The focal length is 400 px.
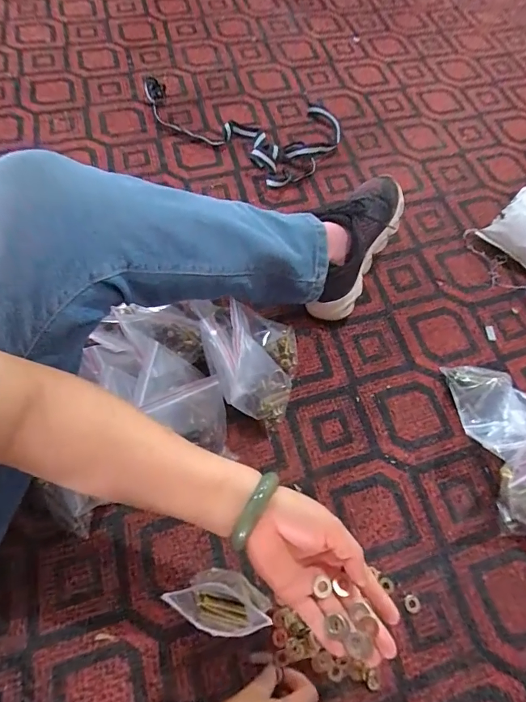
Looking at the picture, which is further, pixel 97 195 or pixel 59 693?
pixel 59 693

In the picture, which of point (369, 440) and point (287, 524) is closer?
point (287, 524)

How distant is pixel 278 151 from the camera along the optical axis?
750 millimetres

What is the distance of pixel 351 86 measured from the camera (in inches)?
34.07

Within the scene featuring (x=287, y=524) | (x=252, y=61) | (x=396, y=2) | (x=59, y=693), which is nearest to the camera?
(x=287, y=524)

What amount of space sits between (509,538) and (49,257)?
590 millimetres

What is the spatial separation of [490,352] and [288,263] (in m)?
0.345

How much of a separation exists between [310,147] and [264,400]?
0.510 meters

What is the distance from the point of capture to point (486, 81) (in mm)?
913

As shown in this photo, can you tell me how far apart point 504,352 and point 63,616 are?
0.667 metres

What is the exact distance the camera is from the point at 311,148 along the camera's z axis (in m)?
0.750

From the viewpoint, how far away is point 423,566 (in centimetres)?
47.3

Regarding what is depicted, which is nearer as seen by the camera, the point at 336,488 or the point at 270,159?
the point at 336,488

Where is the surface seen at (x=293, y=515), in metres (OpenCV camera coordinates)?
(0.025, 0.135, 0.330)

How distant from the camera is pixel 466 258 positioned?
0.685 m

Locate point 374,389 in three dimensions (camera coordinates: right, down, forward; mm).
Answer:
(159, 55, 575)

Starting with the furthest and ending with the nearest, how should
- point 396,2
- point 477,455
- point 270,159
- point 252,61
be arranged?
point 396,2 → point 252,61 → point 270,159 → point 477,455

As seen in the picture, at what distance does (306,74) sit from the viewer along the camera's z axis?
0.879 metres

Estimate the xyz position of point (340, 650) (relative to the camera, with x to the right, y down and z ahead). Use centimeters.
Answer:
(6.1, 23.6, 31.8)

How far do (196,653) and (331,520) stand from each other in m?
0.234

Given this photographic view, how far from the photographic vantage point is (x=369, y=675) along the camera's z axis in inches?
16.56

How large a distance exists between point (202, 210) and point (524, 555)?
1.800 ft

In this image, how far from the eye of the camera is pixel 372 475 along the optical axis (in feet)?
1.704
